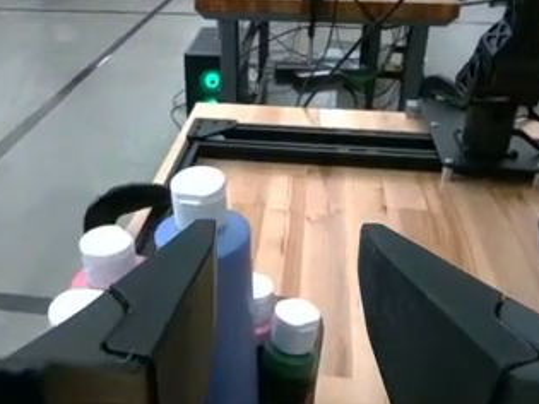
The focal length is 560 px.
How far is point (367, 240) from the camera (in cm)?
10.0
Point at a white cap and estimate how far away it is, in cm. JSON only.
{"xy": [295, 326], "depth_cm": 32.1}
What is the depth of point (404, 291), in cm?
8.2
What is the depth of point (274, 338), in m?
0.330
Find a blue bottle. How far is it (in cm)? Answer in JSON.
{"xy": [199, 197], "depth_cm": 26.8}
